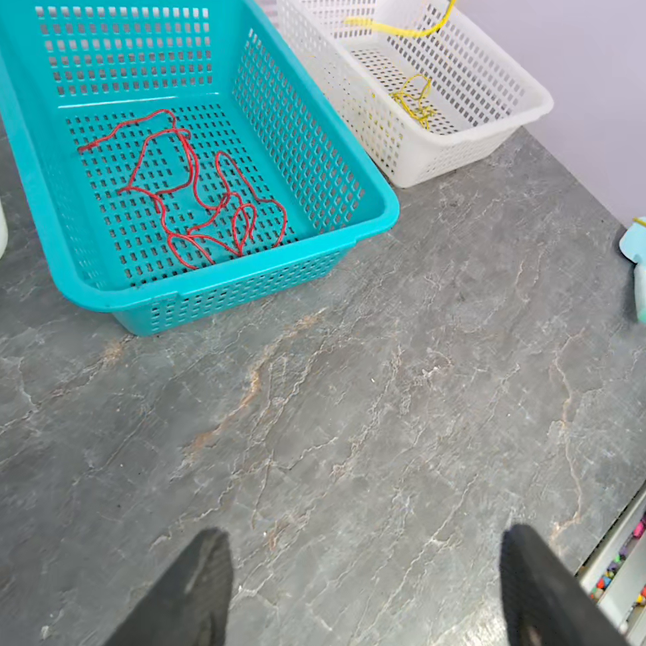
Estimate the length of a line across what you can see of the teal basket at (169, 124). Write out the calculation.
Actual span ≈ 26.5 cm
Endpoints: (20, 174), (311, 78)
Span in pixels = √((311 - 20)² + (174 - 78)²) = 306 px
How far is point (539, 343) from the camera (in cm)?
49.8
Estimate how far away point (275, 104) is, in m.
0.491
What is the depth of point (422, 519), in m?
0.361
